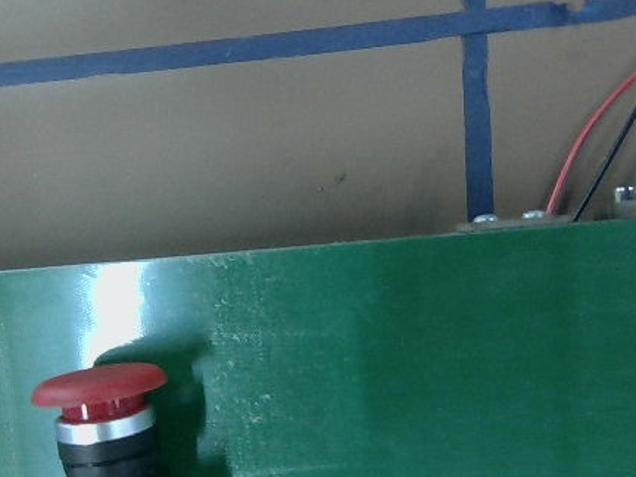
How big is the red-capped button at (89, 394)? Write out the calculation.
Real size ≈ 3.9 cm
Edge pixels: (35, 403), (163, 384)
Apparent size = sqrt((163 - 35)^2 + (403 - 384)^2) = 129 px
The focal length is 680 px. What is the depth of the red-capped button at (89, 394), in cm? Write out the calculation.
Depth = focal length * real size / apparent size = 680 * 3.9 / 129 = 20.6 cm
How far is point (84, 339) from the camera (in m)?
0.229
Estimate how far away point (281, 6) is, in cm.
28.5
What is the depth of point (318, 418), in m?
0.218
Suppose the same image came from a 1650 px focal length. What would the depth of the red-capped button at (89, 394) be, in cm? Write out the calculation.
Depth = focal length * real size / apparent size = 1650 * 3.9 / 129 = 49.9 cm
